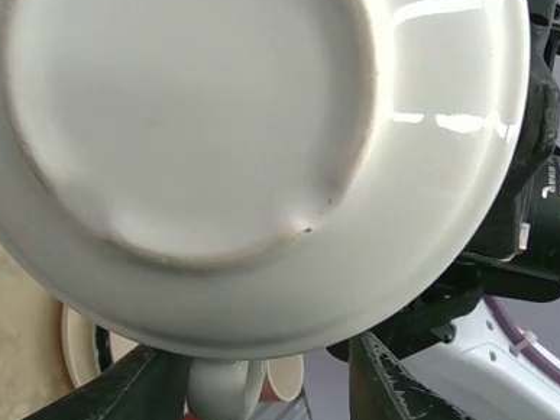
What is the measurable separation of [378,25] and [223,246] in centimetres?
3.9

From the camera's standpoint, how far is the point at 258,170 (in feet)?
0.306

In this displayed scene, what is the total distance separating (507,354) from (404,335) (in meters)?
0.077

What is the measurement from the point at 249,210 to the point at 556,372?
13.47 inches

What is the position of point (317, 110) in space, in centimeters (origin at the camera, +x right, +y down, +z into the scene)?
(0.6, -1.4, 9.2)

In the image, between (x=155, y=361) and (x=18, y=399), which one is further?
(x=18, y=399)

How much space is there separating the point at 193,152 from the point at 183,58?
0.014 m

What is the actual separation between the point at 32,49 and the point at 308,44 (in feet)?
0.134

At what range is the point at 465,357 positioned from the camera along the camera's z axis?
339 mm

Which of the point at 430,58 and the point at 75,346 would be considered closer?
the point at 430,58

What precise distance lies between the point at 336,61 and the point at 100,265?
49 mm

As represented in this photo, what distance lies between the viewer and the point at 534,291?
29.3cm

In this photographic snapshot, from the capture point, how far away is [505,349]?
1.165ft

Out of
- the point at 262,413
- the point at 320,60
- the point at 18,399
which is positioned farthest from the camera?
the point at 262,413

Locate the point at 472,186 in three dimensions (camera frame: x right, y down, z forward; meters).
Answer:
(0.031, -0.004, 0.099)

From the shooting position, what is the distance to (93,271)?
4.00 inches

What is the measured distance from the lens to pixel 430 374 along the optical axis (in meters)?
0.344

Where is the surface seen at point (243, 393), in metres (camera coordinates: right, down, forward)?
(-0.007, 0.038, 0.128)

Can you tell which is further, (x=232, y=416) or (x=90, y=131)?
(x=232, y=416)

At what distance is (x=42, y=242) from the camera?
102 millimetres

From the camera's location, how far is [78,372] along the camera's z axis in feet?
1.781

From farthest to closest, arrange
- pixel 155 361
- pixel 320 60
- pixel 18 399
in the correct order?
pixel 18 399 > pixel 155 361 > pixel 320 60

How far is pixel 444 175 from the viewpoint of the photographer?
0.319ft
